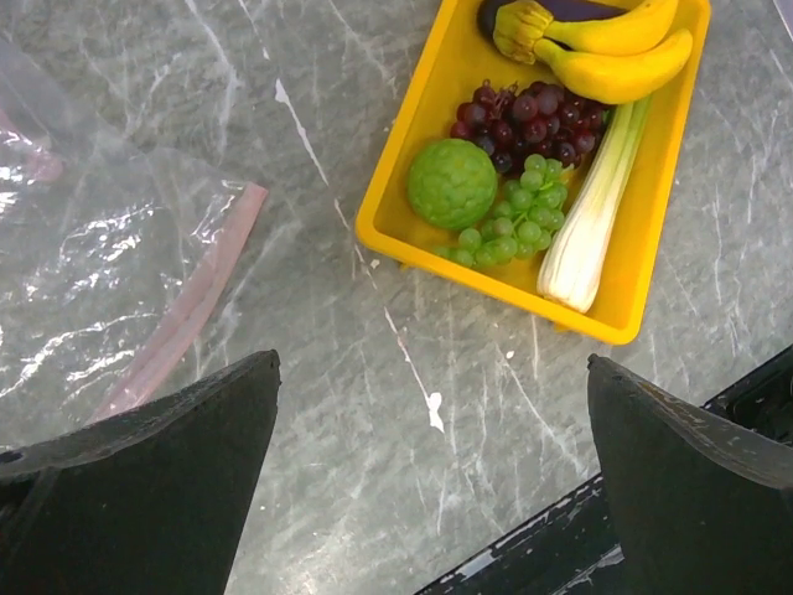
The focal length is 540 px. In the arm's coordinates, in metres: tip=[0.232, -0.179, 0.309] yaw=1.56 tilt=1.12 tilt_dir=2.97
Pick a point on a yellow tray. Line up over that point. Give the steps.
Yellow tray: at (460, 61)
Spot straight below the gripper: (327, 394)
Offset right in the picture: about 0.102 m
Offset up in the picture: about 0.310 m
Picture right, in the arm's axes = (cos(yaw), sin(yaw)) = (cos(1.56), sin(1.56)) = (0.011, 1.000)
Picture up, in the arm's axes = (-sin(yaw), cos(yaw)) = (-1.000, 0.011)
Move = offset right * picture right + offset up * picture up = 0.102 * (0.011, 1.000) + 0.310 * (-1.000, 0.011) = (-0.309, 0.105) m
New position = tip + move = (0.232, -0.179) + (-0.309, 0.105) = (-0.077, -0.074) m
Distance to move = sqrt((-0.309)^2 + 0.105^2) = 0.326 m
Lined up before moving (within 0.02 m)? 0.326 >= 0.02, so no
